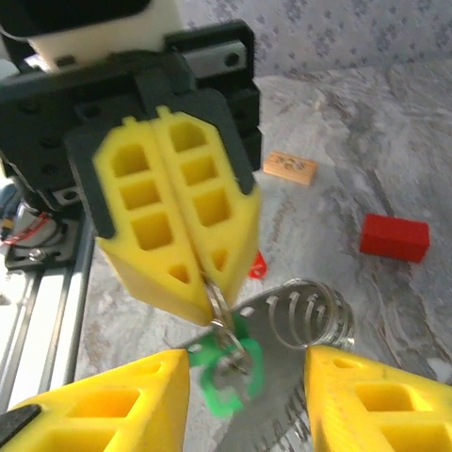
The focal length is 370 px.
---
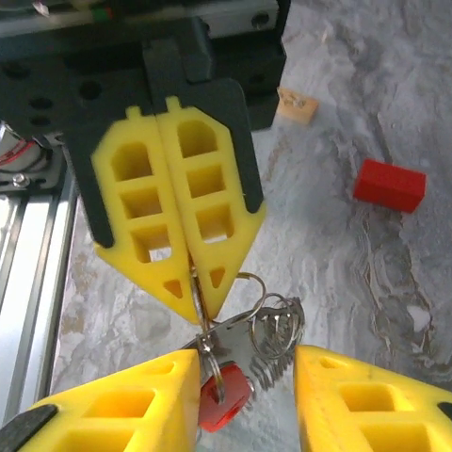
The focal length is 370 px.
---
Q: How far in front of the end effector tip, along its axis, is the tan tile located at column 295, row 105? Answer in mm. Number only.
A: 373
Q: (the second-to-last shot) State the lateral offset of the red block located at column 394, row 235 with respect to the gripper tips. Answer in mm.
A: 144 to the right
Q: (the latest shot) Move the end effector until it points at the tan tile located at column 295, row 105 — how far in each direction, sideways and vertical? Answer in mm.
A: 61 to the right / 18 up
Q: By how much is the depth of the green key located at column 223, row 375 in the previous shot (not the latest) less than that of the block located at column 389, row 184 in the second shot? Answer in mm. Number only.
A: 230
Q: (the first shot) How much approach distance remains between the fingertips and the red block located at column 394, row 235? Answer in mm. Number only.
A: 242
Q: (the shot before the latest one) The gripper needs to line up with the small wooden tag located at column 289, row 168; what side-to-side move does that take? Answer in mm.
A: 56 to the right
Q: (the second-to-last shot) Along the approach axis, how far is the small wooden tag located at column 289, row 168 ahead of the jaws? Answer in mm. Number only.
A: 365
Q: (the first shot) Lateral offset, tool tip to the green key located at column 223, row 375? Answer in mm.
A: 7 to the left
